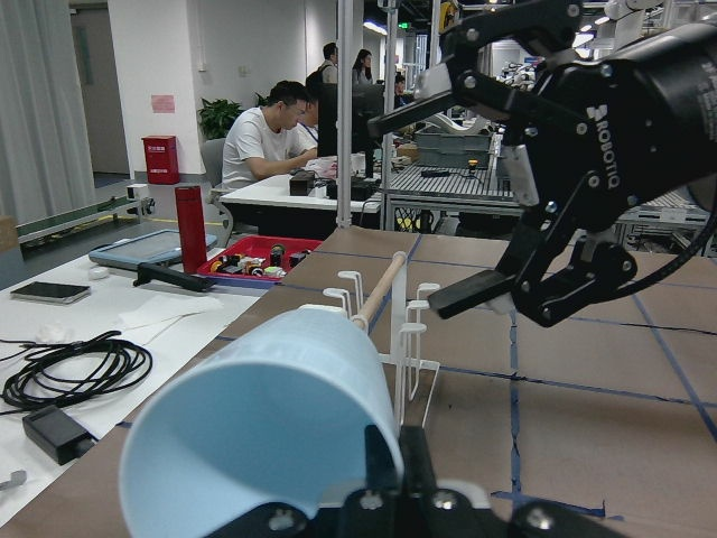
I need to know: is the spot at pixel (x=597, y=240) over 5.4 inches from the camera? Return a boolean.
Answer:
True
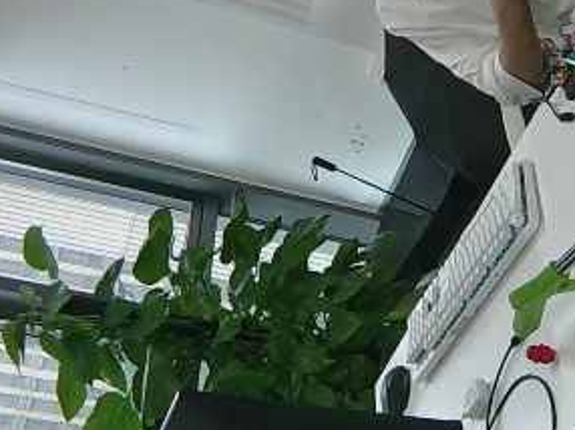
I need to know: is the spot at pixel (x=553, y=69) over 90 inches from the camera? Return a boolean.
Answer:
False
